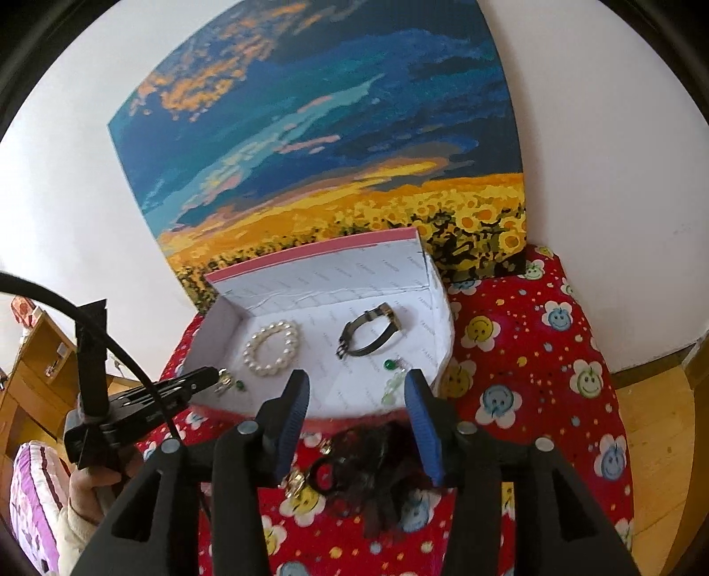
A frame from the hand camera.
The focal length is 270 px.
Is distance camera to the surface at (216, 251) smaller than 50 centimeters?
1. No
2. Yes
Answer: 2.
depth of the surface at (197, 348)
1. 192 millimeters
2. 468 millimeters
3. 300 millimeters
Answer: 3.
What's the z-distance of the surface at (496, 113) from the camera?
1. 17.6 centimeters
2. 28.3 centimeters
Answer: 1.
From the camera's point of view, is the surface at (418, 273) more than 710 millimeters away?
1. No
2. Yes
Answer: 1.
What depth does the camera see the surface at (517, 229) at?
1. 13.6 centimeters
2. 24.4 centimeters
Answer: 2.
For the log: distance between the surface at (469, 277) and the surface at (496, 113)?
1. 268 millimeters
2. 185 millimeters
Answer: 2.
